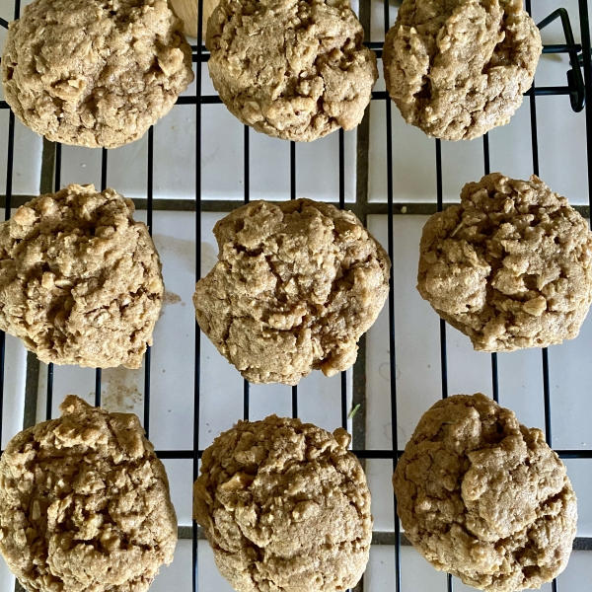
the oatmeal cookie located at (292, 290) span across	6.5 centimetres
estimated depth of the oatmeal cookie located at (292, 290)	31.2 centimetres
